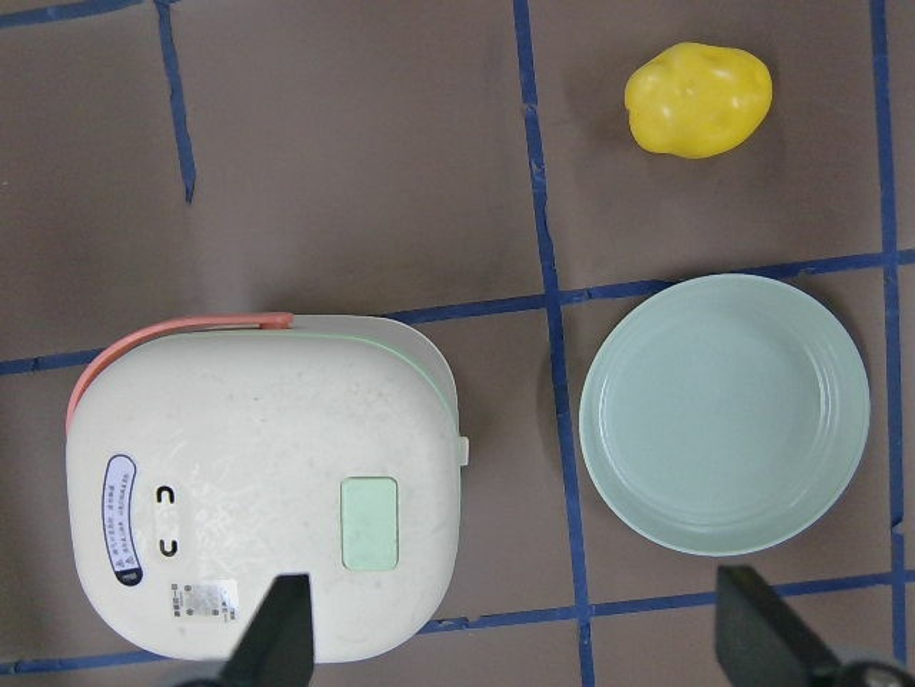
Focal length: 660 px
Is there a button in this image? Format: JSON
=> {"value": true}
